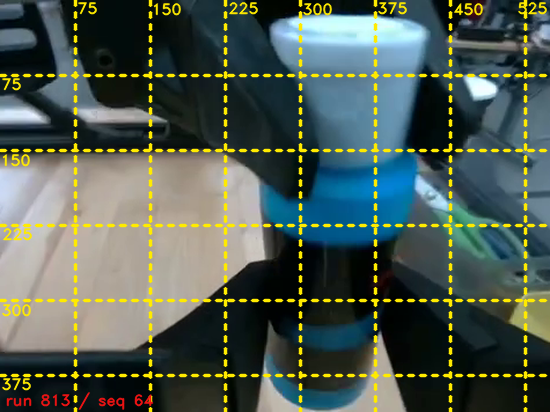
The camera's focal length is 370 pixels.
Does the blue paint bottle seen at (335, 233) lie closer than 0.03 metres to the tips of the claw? no
